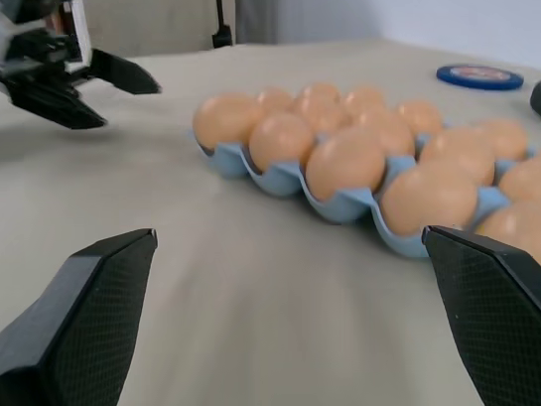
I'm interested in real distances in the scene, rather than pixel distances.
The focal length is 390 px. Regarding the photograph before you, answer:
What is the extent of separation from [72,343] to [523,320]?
0.073 meters

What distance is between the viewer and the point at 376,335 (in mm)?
169

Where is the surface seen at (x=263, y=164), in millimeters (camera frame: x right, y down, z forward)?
(-4, -24, 248)

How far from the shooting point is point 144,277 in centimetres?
9.4

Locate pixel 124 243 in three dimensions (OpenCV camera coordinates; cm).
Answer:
(-3.2, 0.9, 8.5)

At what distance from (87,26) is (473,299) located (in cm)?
105.3

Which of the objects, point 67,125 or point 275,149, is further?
point 67,125

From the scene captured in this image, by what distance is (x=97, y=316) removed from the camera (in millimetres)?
68

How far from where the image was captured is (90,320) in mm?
65

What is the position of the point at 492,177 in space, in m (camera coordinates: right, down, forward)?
(0.135, -0.016, 0.235)

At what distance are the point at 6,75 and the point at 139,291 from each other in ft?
1.004

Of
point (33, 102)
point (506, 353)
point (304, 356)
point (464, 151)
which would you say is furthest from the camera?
point (33, 102)

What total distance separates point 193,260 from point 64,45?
9.37 inches

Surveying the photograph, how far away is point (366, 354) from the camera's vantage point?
0.160 metres

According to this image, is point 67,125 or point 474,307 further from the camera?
point 67,125

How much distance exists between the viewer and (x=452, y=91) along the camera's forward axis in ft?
1.739

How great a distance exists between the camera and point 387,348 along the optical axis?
163 millimetres

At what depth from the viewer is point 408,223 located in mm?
196

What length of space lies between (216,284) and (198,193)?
100mm

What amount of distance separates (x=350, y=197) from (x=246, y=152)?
88 mm

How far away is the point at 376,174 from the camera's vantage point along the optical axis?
0.219 meters

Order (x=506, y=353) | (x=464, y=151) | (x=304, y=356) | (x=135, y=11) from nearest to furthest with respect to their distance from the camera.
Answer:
(x=506, y=353) → (x=304, y=356) → (x=464, y=151) → (x=135, y=11)

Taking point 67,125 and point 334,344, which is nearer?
point 334,344
